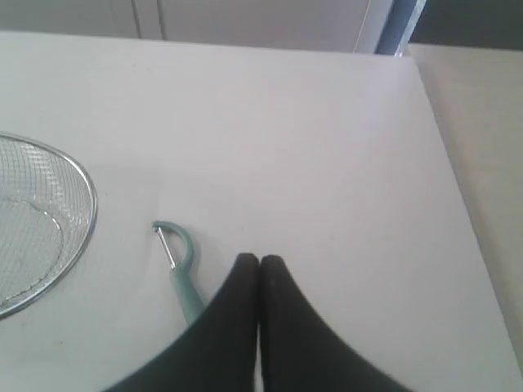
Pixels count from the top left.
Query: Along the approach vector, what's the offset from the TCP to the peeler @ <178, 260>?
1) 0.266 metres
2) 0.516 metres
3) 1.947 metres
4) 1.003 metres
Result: 1)
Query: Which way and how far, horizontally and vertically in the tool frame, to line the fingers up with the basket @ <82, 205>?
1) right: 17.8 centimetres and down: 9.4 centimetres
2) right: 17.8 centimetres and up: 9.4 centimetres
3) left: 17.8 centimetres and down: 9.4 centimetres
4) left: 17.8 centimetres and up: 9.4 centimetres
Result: 3)
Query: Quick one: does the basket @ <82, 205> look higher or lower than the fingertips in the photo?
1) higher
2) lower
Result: 1)
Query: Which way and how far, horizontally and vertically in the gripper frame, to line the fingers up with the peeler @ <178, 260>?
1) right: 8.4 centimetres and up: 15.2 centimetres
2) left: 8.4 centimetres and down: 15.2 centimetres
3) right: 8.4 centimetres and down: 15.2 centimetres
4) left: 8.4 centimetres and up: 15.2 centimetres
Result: 2)
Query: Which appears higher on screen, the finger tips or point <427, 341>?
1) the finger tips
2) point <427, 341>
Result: 1)
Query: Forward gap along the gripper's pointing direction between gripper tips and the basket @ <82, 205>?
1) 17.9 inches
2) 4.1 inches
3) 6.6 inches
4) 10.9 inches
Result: 4)
